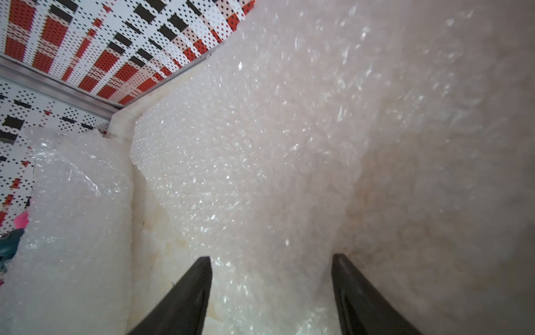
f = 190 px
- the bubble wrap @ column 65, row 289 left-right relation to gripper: left
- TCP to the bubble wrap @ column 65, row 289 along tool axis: 4.4 centimetres
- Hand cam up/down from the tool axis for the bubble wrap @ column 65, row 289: down
